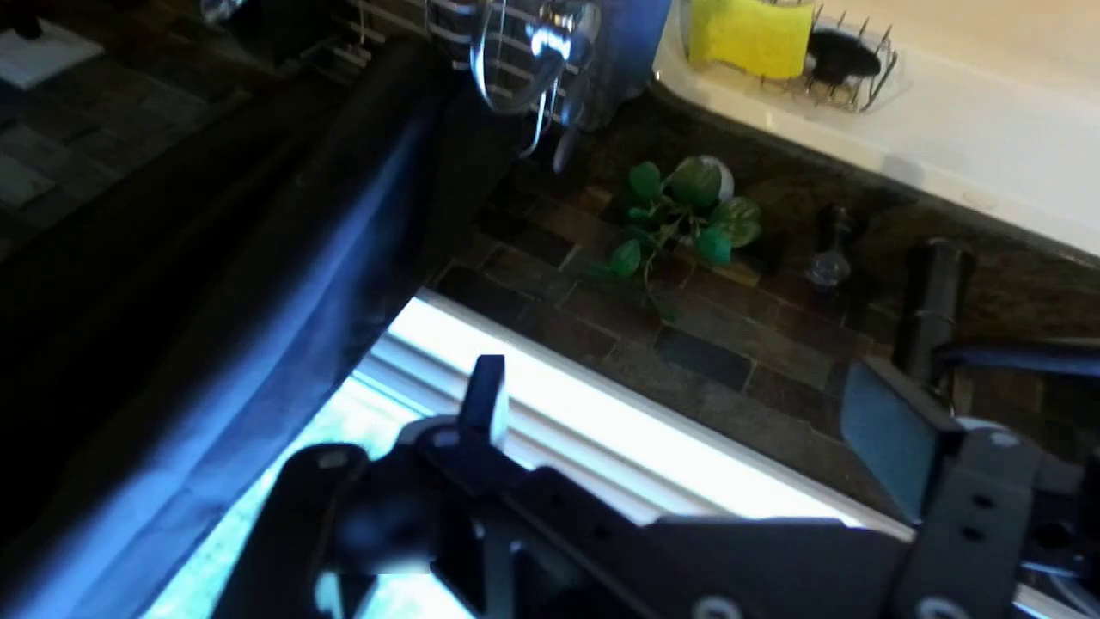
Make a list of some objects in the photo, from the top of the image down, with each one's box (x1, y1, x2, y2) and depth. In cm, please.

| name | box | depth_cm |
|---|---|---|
| white sink | [654, 0, 1100, 256] | 66.5 |
| metal dish rack | [759, 5, 898, 113] | 64.1 |
| green potted plant | [591, 156, 761, 321] | 62.6 |
| clear glass | [806, 250, 851, 288] | 60.9 |
| window | [146, 291, 912, 619] | 60.7 |

